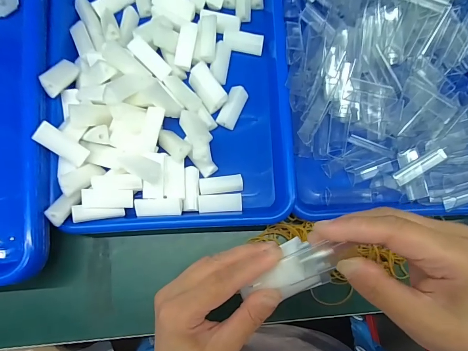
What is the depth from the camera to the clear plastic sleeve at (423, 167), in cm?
33.5
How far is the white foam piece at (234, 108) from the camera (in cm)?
35.2
